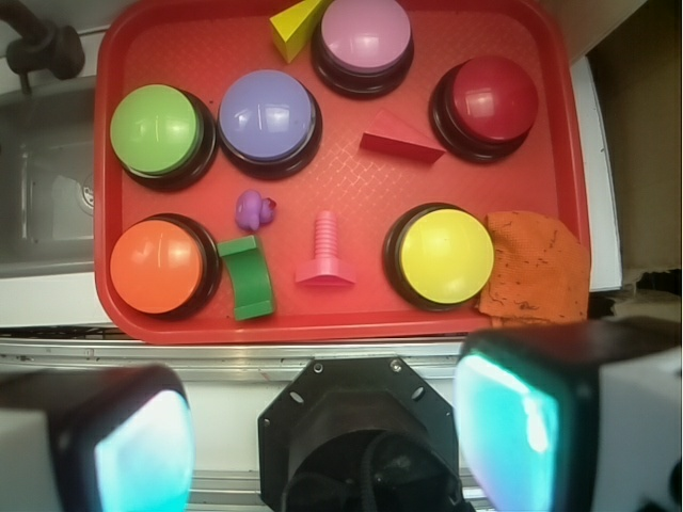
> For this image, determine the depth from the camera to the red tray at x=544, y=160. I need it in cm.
30.6
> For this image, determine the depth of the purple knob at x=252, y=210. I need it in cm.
27.3
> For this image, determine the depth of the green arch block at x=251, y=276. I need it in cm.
27.7
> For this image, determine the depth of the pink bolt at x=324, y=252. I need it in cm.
27.6
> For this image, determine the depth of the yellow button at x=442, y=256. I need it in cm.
26.0
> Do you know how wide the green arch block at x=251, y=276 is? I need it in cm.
3.1
